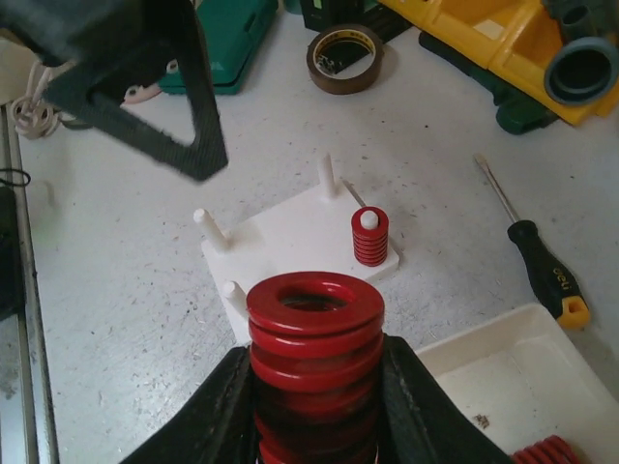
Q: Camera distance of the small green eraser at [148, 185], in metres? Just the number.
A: Not in view
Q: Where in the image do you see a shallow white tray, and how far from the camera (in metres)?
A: [504, 367], 0.283 meters
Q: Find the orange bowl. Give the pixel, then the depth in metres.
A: Not visible
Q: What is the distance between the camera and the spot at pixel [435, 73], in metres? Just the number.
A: 0.481
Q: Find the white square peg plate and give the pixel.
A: [290, 237]
